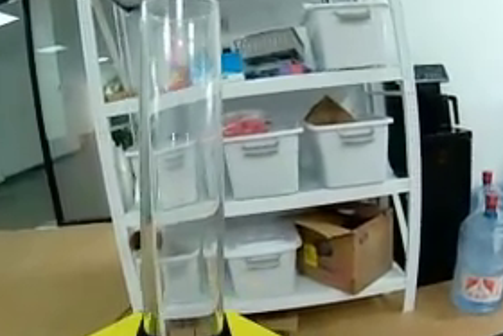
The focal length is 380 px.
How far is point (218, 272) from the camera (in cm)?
9.4
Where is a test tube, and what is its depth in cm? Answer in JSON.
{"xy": [182, 180], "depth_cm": 9.3}
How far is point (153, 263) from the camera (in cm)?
9.2
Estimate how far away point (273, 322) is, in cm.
144.8
